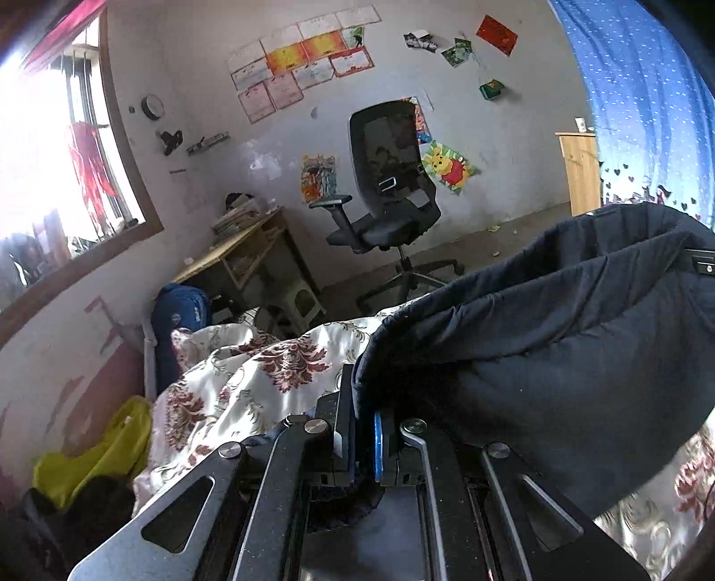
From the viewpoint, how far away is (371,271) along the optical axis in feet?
6.665

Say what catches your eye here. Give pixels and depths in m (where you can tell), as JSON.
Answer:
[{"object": "dark navy padded garment", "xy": [559, 357]}, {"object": "blue backpack", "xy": [180, 308], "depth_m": 0.721}, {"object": "yellow-green bag", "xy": [102, 456]}, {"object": "floral bedspread", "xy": [250, 381], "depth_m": 0.443}]

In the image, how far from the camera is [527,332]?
124 millimetres

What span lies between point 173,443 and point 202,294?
461 mm

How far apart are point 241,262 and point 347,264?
1.072 m

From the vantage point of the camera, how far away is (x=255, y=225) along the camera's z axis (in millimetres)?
1179

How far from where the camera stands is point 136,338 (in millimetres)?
699

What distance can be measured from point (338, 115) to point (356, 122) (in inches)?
37.42

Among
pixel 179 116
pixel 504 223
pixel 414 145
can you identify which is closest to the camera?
pixel 414 145

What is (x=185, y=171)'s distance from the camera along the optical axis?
4.141ft

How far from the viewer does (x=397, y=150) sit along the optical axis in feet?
3.271

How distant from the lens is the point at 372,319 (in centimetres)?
61.5

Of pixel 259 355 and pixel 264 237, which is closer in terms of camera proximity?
pixel 259 355

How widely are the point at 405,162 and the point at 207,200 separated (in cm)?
122.2

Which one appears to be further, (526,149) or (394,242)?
(526,149)

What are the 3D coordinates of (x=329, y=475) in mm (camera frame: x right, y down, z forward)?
(-8, 48, 64)

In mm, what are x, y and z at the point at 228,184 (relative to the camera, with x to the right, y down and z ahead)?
(-910, -809, 1636)

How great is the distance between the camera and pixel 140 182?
2.877 ft
